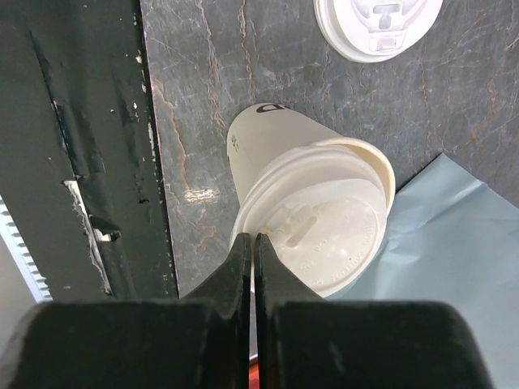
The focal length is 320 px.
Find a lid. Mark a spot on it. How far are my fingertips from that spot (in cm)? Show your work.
Where the fingertips would meet: at (253, 239), depth ≈ 14.9 cm
Lid: at (368, 30), depth ≈ 20.8 cm
Forward = object depth − fingertip depth = 20.8 − 14.9 = 5.9 cm
Right of the fingertips ≈ 7.5 cm
Down from the fingertips ≈ -13.0 cm
Straight-line distance = √(forward² + right² + down²) = √(5.9² + 7.5² + (-13.0)²) = 16.1 cm
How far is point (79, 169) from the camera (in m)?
0.237
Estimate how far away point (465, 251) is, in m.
0.243
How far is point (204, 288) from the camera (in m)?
0.084
